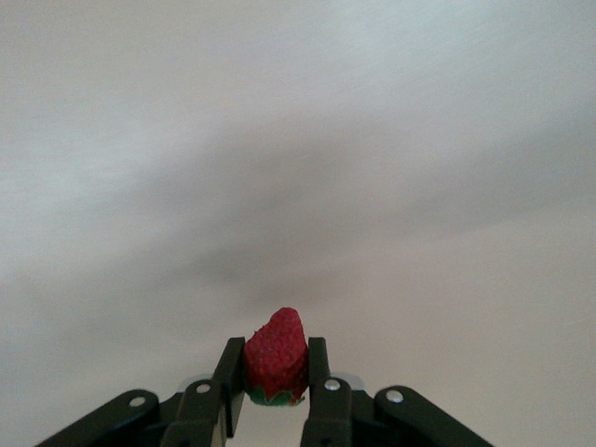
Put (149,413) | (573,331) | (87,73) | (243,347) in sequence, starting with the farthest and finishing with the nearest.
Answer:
1. (573,331)
2. (87,73)
3. (243,347)
4. (149,413)

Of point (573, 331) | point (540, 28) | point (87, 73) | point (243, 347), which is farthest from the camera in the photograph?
point (573, 331)

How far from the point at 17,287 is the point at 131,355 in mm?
116

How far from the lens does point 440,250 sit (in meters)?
0.27

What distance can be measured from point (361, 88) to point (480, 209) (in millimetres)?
120

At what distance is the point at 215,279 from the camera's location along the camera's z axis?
0.969 ft

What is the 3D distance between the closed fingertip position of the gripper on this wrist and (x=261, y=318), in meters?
0.15

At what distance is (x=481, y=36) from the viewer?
217mm

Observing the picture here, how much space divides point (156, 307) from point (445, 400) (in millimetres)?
269

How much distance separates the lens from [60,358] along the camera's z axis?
342 mm

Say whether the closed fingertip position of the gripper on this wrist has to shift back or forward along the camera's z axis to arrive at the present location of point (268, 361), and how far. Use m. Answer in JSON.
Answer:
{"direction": "back", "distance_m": 0.030}

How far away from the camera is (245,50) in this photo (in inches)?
9.11

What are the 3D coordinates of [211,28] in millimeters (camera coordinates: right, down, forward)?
(-57, -126, 229)

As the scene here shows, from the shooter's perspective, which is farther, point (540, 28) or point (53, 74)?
point (53, 74)

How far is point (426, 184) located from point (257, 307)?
0.545ft

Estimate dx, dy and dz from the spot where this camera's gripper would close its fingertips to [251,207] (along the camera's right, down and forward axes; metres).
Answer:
(-0.025, -0.073, 0.106)

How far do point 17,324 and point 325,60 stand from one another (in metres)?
0.36

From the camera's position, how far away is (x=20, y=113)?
0.845 feet

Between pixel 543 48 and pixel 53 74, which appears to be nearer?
pixel 543 48

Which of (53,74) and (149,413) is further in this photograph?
(53,74)

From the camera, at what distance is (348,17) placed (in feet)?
0.72

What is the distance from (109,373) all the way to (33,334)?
78 millimetres

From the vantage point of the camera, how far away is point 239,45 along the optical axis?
9.08 inches

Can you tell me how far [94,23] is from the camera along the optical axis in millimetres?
233

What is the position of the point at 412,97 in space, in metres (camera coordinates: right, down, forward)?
(0.072, -0.083, 0.233)

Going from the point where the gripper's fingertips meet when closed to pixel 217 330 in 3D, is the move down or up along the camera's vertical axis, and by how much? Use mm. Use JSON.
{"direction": "down", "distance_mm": 32}

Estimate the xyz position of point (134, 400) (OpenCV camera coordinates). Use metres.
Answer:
(-0.050, 0.053, 0.107)
